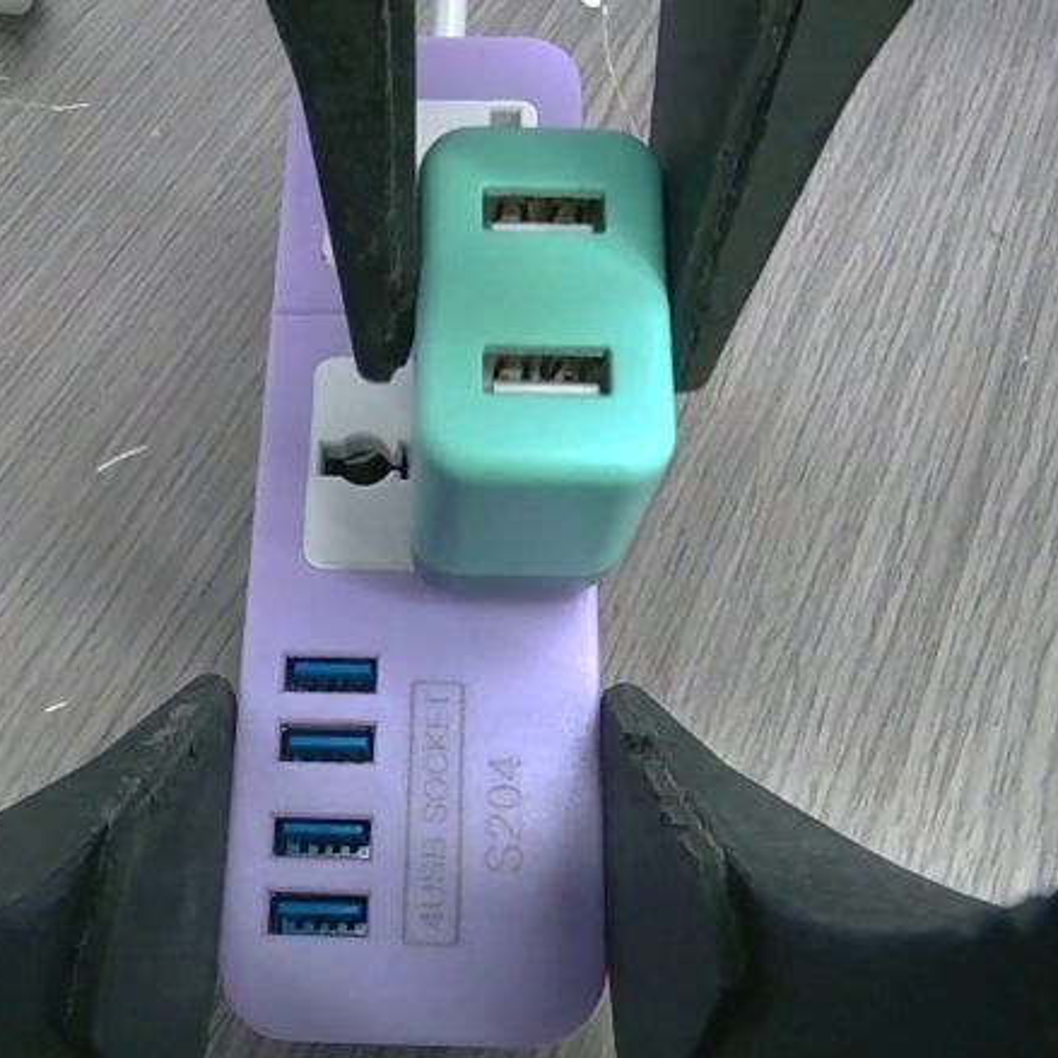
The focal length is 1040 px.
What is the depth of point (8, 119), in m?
0.231
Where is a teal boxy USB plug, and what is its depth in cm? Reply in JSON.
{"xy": [543, 362], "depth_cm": 10.3}
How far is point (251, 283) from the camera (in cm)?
21.1
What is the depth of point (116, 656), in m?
0.177
